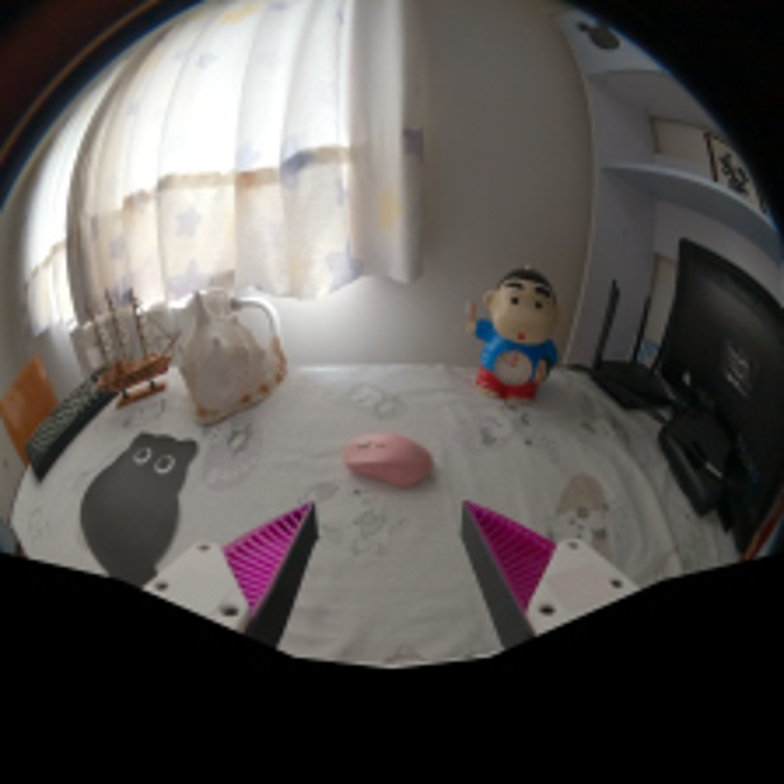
Tell me the actual length of the pink mouse. Answer in centimeters. Just the number. 10.7
Which is at a greater distance from the camera, the white patterned tablecloth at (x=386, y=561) or the white bag? white bag
Any idea how wide the pink mouse is in centimeters? Just the number. 6.1
I'm trying to tell which is farther from the camera, the cartoon boy figurine or the pink mouse. cartoon boy figurine
